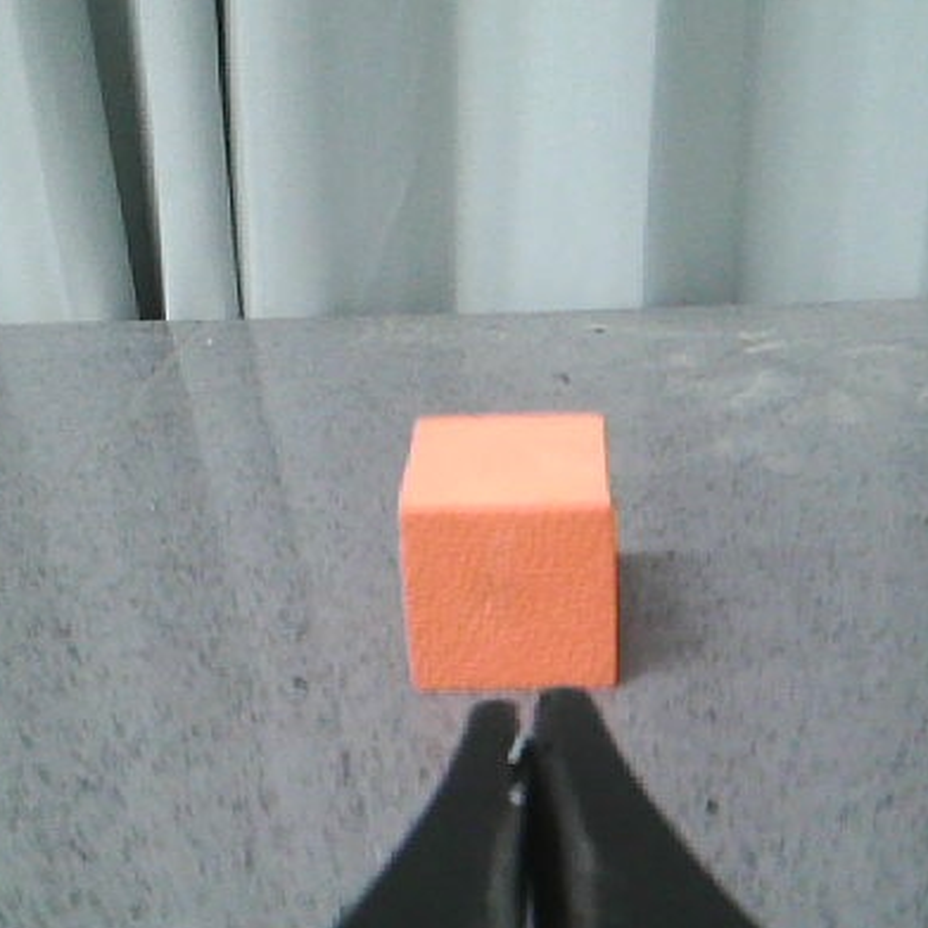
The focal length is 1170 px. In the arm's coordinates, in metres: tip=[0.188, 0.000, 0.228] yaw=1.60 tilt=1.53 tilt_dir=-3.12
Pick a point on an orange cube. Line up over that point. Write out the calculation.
Orange cube: pixel (511, 525)
Going straight down, the gripper lands: below the picture
Gap right in the picture ~ -0.011 m
Gap up in the picture ~ 0.188 m
Picture right, in the arm's axes = (cos(yaw), sin(yaw)) = (cos(1.60), sin(1.60)) = (-0.029, 1.000)
Picture up, in the arm's axes = (-sin(yaw), cos(yaw)) = (-1.000, -0.029)
Move = gap right * picture right + gap up * picture up = -0.011 * (-0.029, 1.000) + 0.188 * (-1.000, -0.029) = (-0.188, -0.016) m
New position = tip + move = (0.188, 0.000) + (-0.188, -0.016) = (0.000, -0.016) m
Distance to move = sqrt((-0.188)**2 + (-0.016)**2) = 0.189 m
Lined up to begin with (within 0.02 m)? 0.189 >= 0.02, so no
